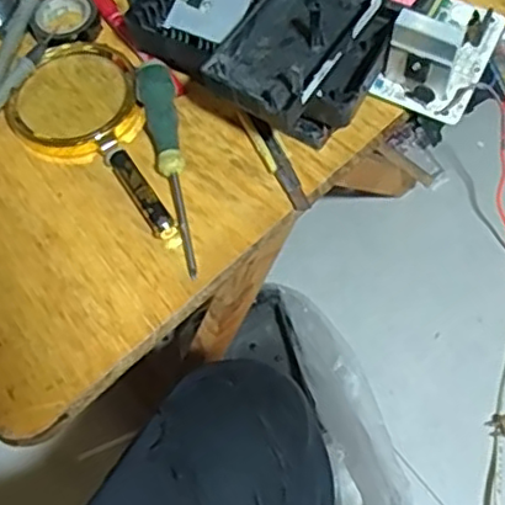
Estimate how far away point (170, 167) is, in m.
0.460
